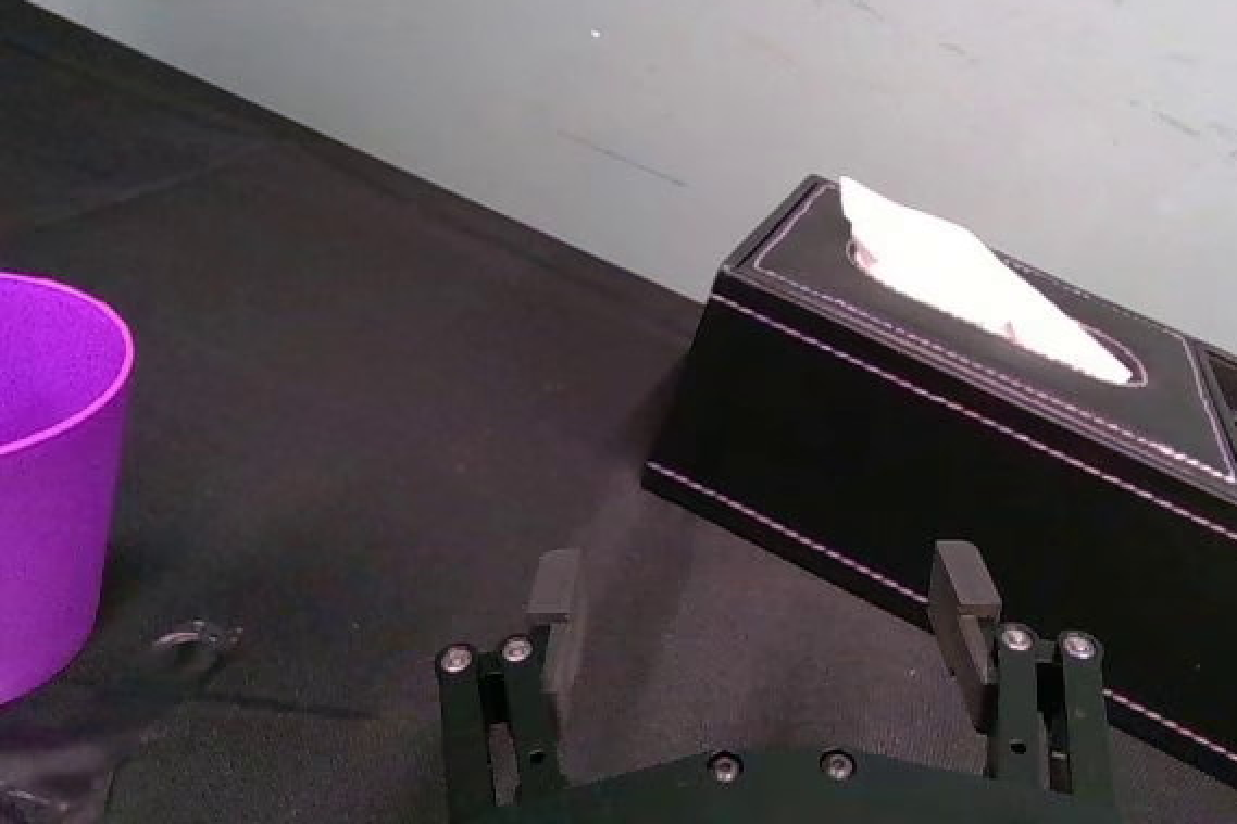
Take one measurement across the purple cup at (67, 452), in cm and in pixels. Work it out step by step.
Actual size ~ 8.8 cm
Edges: (67, 288), (67, 664)
Size in the image = 664 - 288 = 376 px
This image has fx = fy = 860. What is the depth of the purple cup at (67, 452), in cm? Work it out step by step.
Distance = focal length * actual size / size in the image = 860 * 8.8 / 376 = 20.1 cm
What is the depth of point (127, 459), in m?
0.254
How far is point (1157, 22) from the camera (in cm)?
54.3
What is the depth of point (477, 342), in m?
0.357
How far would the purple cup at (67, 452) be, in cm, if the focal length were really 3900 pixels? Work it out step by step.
Distance = focal length * actual size / size in the image = 3900 * 8.8 / 376 = 91.3 cm
